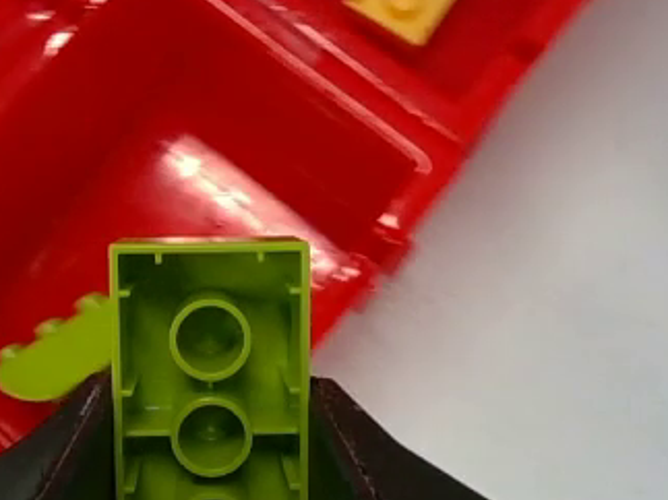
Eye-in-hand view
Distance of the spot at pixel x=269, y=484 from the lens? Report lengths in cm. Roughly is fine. 13 centimetres.
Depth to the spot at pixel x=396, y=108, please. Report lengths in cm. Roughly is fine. 23 centimetres.
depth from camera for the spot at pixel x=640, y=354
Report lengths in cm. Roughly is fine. 30 centimetres.
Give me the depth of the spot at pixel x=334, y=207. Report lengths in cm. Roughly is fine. 28 centimetres.
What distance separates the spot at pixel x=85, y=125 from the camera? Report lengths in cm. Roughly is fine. 26 centimetres.
